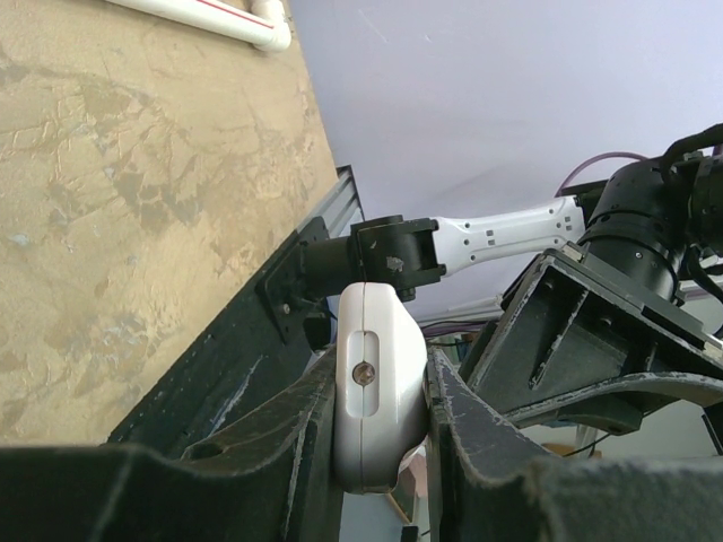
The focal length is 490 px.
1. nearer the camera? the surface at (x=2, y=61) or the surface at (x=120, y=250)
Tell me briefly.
Going with the surface at (x=2, y=61).
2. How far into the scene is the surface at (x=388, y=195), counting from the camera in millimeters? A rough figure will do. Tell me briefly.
Approximately 804 mm.
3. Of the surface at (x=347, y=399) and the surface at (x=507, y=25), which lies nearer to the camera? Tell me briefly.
The surface at (x=347, y=399), it seems.
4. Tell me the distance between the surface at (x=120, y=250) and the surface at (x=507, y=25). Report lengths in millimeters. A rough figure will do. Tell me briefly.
approx 598 mm
